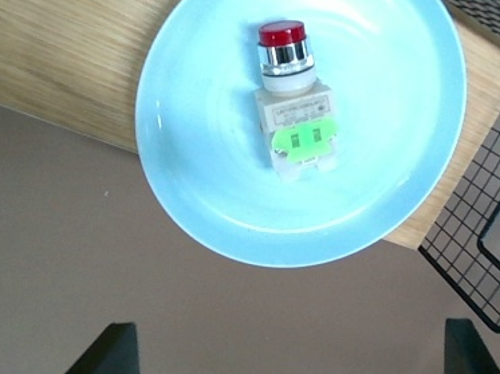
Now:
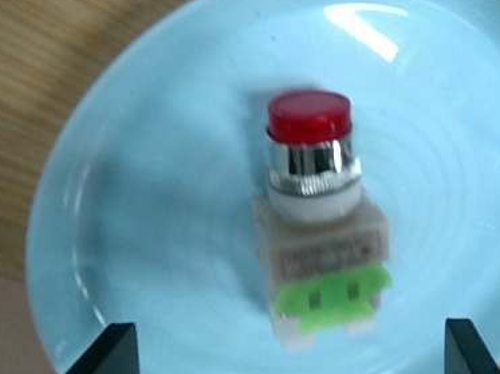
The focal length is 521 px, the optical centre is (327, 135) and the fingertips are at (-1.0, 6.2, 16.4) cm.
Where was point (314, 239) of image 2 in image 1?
[290, 101]
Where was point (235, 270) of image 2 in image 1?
[248, 138]
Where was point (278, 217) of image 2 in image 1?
[269, 93]
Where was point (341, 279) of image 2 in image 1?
[309, 126]
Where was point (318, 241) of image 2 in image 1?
[292, 102]
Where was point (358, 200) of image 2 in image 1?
[314, 80]
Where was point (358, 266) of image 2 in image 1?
[318, 118]
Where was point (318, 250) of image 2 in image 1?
[293, 107]
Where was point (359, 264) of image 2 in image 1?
[319, 117]
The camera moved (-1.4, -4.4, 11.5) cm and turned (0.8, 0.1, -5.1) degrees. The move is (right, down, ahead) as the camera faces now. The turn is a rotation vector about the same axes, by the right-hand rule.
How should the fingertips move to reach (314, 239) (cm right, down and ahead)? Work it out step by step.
In image 1: (290, 101)
Lens distortion: small
Corrected for the turn = (290, 101) rotated by (-0.8, -0.1, 5.1) degrees = (292, 105)
Parallax in y = 105 - 239 = -134 px
Pixels from centre = 105 - 135 = -30 px
Depth = (focal length × move down - pixels from centre × move ahead) / parallax = (521 × (-4.4) - (-30) × 11.5) / (-134) = (-2292.4 - (-345)) / (-134) = -1947.4 / (-134) = 14.5 cm
Right of the camera = (x - centre x) × depth / focal length = (314 - 327) × 14.5 / 521 = -0.4 cm
Down from the camera = (y - centre y) × depth / focal length = (239 - 135) × 14.5 / 521 = 2.9 cm
From the fingertips = (right, down, depth) - fingertips = (-0.4, 2.9, 14.5) - (-1.0, 6.2, 16.4) = (0.6, -3.3, -1.9) cm
Between the fingers? no
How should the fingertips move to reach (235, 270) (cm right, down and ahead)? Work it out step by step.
In image 1: (248, 138)
Lens distortion: small
Corrected for the turn = (248, 138) rotated by (-0.8, -0.1, 5.1) degrees = (247, 138)
Parallax in y = 138 - 270 = -132 px
Pixels from centre = 138 - 135 = 3 px
Depth = (focal length × move down - pixels from centre × move ahead) / parallax = (521 × (-4.4) - 3 × 11.5) / (-132) = (-2292.4 - 34.5) / (-132) = -2326.9 / (-132) = 17.6 cm
Right of the camera = (x - centre x) × depth / focal length = (235 - 327) × 17.6 / 521 = -3.1 cm
Down from the camera = (y - centre y) × depth / focal length = (270 - 135) × 17.6 / 521 = 4.6 cm
From the fingertips = (right, down, depth) - fingertips = (-3.1, 4.6, 17.6) - (-1.0, 6.2, 16.4) = (-2.1, -1.6, 1.2) cm
Between the fingers? maybe
